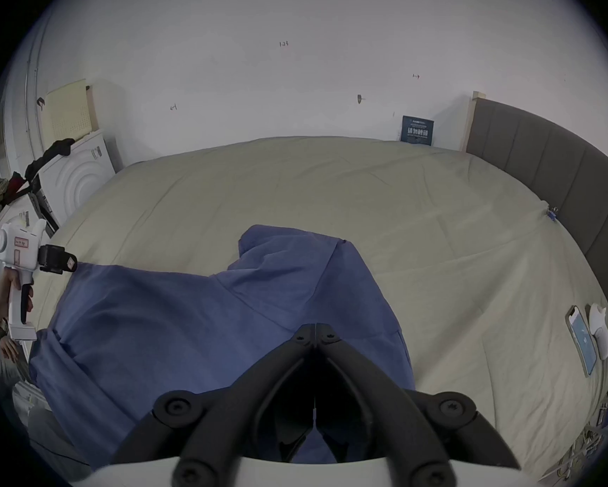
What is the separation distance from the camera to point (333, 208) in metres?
0.347

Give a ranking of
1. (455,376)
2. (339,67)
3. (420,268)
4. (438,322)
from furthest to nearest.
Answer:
(339,67) > (420,268) > (438,322) > (455,376)

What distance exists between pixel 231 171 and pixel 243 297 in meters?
0.446

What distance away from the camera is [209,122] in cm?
84.7

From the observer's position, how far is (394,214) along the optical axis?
32.5 cm

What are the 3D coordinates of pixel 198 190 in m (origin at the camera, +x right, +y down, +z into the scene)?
(-0.267, -0.131, 0.449)

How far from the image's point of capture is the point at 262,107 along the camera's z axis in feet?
2.621

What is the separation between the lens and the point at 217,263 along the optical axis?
269 millimetres

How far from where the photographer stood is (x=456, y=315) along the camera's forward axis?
0.179 metres

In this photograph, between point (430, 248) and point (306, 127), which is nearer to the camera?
point (430, 248)

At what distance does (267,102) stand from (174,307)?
0.942 m

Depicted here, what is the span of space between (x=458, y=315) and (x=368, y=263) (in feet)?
0.443

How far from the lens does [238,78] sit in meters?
0.698

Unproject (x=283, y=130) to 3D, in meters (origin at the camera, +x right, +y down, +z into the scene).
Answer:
(-0.105, -0.547, 0.874)

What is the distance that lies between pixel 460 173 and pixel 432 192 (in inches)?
8.80

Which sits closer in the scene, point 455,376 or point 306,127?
point 455,376

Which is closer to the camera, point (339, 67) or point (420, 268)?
point (420, 268)

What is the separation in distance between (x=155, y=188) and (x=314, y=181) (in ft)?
1.659

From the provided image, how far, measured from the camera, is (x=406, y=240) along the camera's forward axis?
10.84 inches

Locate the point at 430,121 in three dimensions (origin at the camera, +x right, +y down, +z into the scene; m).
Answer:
(0.620, -0.613, 0.738)

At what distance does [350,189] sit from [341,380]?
38.0cm

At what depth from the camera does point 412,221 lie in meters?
0.306

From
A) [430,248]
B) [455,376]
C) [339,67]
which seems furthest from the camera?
[339,67]
